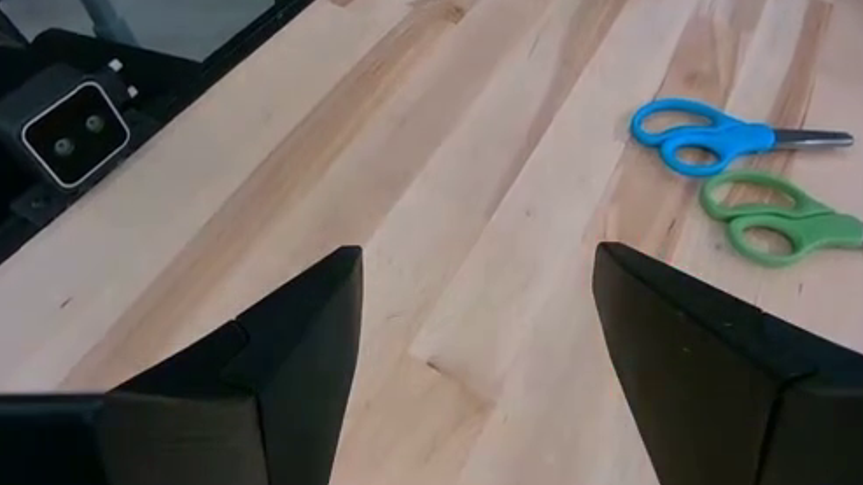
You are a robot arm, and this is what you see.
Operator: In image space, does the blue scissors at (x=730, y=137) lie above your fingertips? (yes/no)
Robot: Yes.
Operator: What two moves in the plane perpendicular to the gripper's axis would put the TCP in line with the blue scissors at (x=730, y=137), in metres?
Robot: right by 0.151 and down by 0.035
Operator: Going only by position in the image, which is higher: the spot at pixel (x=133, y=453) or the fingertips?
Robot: The fingertips.
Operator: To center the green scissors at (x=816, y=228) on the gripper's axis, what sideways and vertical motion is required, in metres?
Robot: right by 0.177 and down by 0.067
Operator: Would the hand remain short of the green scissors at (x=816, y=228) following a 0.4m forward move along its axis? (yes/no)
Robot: No.
